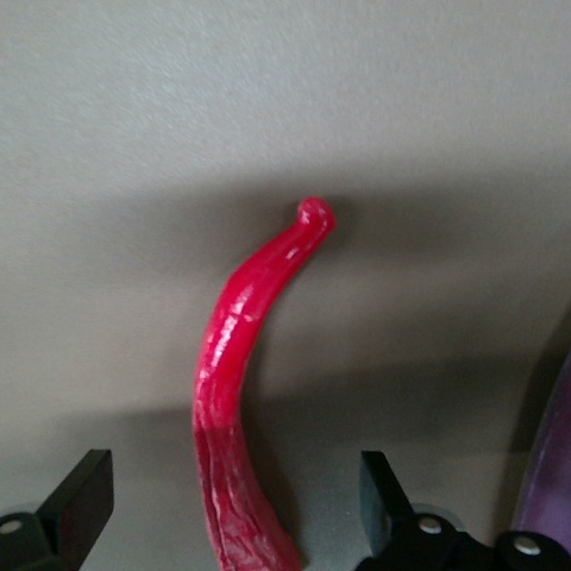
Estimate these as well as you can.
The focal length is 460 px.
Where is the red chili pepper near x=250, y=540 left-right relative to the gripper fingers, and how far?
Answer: right 5 mm
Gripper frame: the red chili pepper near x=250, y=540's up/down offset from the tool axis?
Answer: down 24 mm
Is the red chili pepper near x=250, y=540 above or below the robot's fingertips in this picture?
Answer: below
